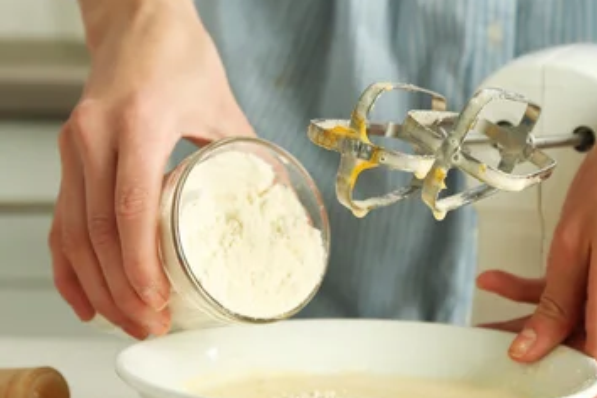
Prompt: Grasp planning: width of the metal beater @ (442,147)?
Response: 56 mm

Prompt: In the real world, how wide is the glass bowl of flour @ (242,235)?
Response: 82 mm

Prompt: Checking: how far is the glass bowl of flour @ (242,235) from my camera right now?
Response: 1012 mm

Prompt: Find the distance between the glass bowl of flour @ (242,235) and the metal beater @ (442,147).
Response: 133 mm

